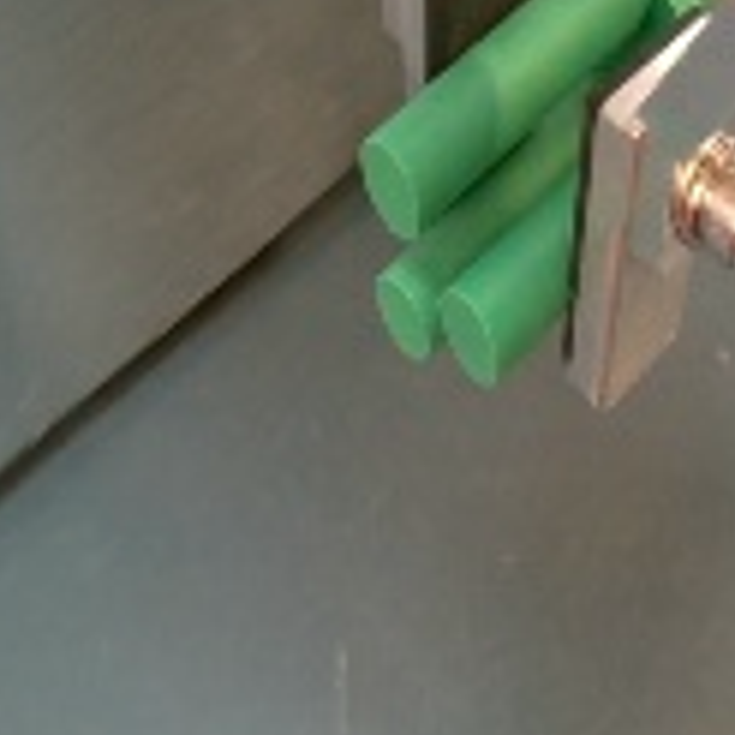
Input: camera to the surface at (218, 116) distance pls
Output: Its depth is about 27.0 cm.
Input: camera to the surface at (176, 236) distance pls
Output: Its depth is about 26.4 cm.
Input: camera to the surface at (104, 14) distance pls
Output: Its depth is about 25.7 cm.
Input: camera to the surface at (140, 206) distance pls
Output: Its depth is about 26.0 cm.
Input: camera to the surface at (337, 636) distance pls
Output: Its depth is about 22.0 cm.
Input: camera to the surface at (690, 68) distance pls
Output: Its depth is about 11.4 cm.
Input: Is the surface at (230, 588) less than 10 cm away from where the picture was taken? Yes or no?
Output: No
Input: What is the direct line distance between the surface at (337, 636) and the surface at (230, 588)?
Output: Looks like 2.9 cm.
